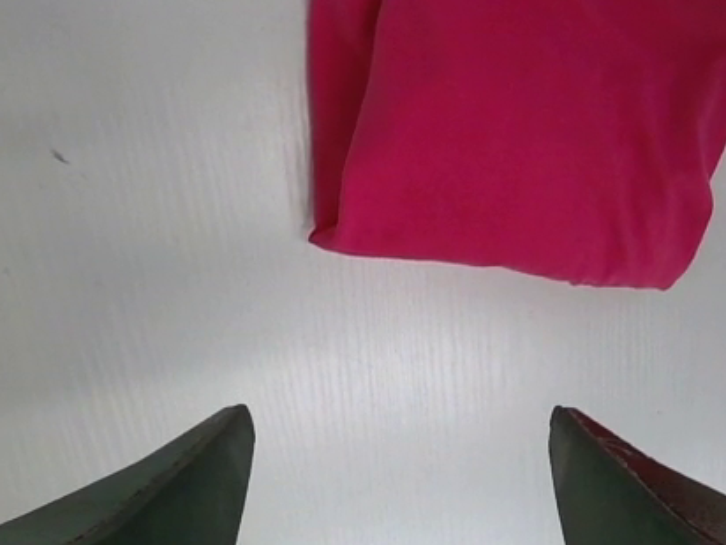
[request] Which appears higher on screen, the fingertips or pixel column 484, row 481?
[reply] the fingertips
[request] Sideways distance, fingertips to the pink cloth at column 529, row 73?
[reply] right: 48 millimeters
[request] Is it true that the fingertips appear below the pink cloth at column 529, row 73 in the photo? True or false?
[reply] true
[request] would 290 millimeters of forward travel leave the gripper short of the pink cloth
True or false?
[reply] false
